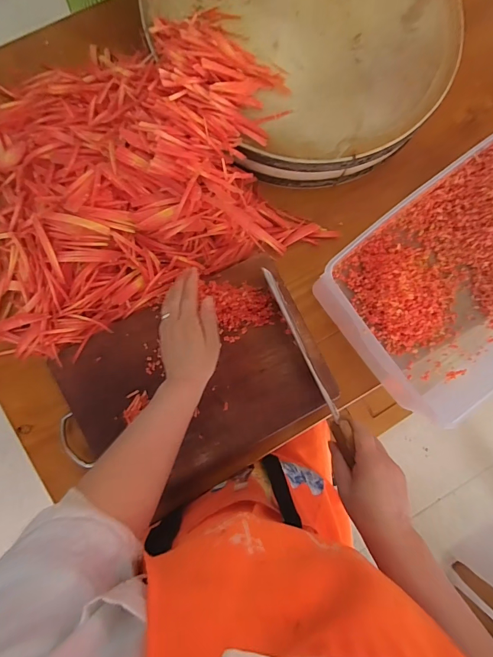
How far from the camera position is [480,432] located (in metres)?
1.28

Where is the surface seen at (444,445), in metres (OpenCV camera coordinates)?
(0.675, 0.401, 1.244)

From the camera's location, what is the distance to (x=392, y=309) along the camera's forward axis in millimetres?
512

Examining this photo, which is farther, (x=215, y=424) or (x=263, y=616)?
(x=215, y=424)

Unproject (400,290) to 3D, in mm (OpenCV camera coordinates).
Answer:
(216, -53, 512)

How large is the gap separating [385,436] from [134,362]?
1051 millimetres

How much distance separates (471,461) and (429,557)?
1.15 m

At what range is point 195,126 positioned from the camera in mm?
429

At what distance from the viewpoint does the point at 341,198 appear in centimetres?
55.5

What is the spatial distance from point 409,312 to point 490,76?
394mm

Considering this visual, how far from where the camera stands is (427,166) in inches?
22.55

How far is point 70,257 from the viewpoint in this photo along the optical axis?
0.45 metres

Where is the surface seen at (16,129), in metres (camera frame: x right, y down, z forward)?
(-0.306, -0.265, 0.483)

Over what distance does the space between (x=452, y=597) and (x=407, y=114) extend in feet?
1.78

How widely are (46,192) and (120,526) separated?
39.4cm

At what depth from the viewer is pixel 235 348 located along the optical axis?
1.606 feet

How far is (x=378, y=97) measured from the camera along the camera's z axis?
0.48 meters

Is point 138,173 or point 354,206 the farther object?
point 354,206

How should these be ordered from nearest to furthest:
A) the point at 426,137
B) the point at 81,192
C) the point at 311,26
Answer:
the point at 81,192 < the point at 311,26 < the point at 426,137

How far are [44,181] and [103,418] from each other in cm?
30.6

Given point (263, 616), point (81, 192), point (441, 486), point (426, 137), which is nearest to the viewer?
point (263, 616)

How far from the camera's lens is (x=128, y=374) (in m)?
0.48

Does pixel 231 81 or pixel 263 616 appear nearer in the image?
pixel 263 616
